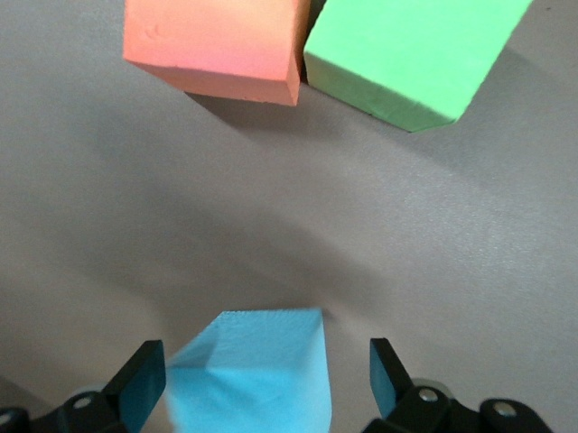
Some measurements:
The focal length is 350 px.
- In a straight line, how far is the light blue block at (251, 374) from the fingertips in centimetres? Digits only.
= 2.2
- what depth is the orange block at (226, 49) at
Answer in centimetres. Digits only.
= 12.1
- Find the left/right offset of the orange block at (226, 49) relative to the tips of the gripper. Answer in centimetres.
= 1.2 left
- My hand camera: how far up or down to the orange block at (226, 49) from my aim in centimetres?
= 12.3 up
